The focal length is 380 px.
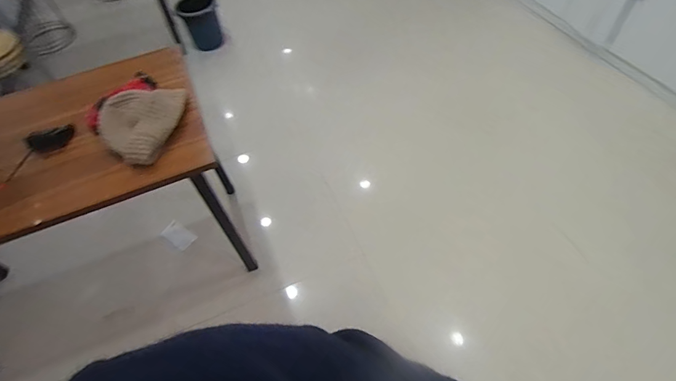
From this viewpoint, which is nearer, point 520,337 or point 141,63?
point 141,63

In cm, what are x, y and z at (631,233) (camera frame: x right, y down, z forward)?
(102.5, 14.9, 132.3)

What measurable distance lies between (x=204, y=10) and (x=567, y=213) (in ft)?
7.313

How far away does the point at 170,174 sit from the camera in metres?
0.965

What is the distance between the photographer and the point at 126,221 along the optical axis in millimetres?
1654

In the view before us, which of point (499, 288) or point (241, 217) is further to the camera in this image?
point (241, 217)

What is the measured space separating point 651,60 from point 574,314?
1.428m

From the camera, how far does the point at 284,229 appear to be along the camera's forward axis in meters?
1.823

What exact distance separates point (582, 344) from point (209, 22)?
2.543 m

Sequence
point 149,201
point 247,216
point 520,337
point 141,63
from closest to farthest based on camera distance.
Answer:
1. point 141,63
2. point 520,337
3. point 149,201
4. point 247,216

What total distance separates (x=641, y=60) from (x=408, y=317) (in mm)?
1757

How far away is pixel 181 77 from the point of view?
1201 mm

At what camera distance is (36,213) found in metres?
0.917

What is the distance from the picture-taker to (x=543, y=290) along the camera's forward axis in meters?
1.420

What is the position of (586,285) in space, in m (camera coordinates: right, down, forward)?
(0.885, 0.339, 1.349)

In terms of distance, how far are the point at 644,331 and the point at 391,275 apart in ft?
2.943

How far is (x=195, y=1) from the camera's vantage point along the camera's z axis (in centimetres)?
219.3

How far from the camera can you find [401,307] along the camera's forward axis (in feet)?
5.525

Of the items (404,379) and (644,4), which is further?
(644,4)

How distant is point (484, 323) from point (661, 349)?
21.10 inches

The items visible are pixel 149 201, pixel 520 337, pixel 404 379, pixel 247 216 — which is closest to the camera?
pixel 404 379

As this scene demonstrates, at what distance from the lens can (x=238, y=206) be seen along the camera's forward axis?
68.92 inches

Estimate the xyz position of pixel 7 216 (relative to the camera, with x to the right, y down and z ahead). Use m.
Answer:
(-0.791, 0.063, 0.905)
